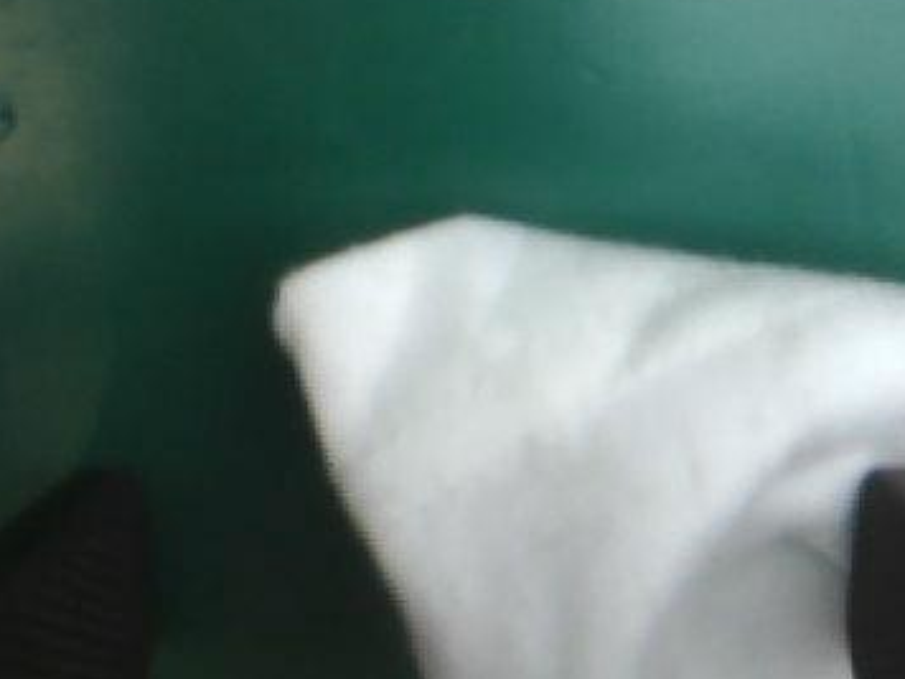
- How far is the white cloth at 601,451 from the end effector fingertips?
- It's 1.5 centimetres.
